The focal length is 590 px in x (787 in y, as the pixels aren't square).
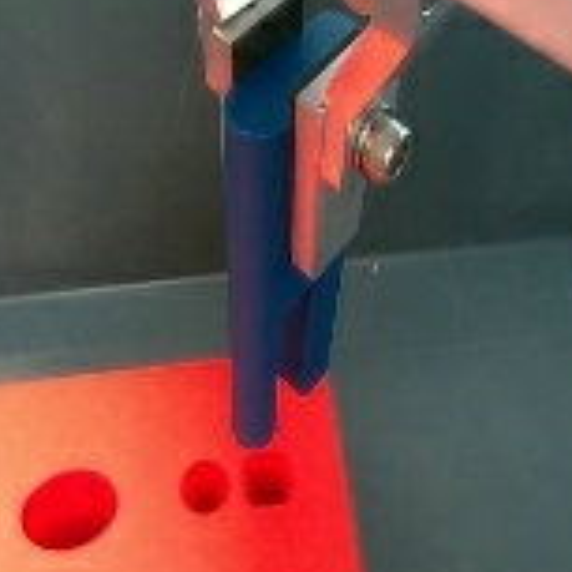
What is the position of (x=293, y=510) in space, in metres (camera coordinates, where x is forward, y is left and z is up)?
(0.224, -0.003, -0.066)

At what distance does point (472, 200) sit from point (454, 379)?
8.7cm

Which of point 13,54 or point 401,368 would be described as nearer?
point 13,54

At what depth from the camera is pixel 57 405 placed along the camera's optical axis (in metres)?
0.244

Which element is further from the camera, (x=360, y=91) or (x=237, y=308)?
(x=237, y=308)

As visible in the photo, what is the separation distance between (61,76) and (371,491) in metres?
0.220

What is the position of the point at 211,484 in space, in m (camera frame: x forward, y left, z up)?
(0.238, 0.031, -0.062)

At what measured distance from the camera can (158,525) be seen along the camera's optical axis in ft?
0.715

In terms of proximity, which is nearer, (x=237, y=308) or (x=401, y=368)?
(x=237, y=308)

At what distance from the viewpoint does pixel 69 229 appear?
327 millimetres

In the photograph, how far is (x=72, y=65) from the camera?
0.959 ft

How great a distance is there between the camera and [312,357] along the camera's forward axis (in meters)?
0.198

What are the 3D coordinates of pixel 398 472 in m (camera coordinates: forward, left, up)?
(0.290, -0.056, -0.070)

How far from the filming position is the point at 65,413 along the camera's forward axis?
9.51 inches

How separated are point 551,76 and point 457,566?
204 millimetres

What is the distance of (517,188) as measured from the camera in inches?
14.09

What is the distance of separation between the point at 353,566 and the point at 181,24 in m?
0.208

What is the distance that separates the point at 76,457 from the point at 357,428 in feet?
0.462

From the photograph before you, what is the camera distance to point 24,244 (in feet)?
1.070

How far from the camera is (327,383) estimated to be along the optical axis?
256 millimetres

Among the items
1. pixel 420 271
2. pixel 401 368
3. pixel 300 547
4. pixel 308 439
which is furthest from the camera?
pixel 420 271

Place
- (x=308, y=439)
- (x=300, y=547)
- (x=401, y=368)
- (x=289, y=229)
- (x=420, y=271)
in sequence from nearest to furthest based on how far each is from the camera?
(x=289, y=229), (x=300, y=547), (x=308, y=439), (x=401, y=368), (x=420, y=271)

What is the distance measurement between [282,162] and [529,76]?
0.825 feet
